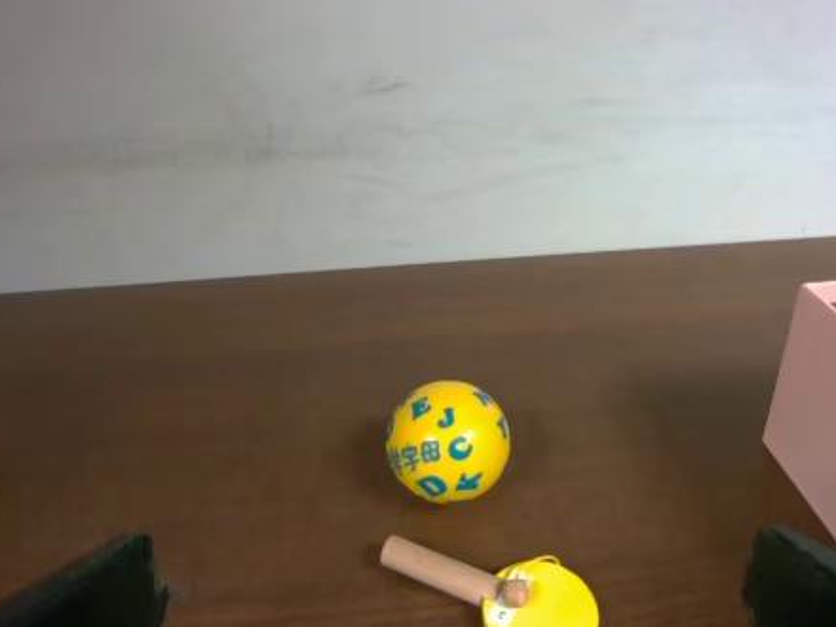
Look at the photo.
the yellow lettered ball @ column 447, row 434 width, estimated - 6.2 centimeters
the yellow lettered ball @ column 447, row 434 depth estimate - 30.2 centimeters
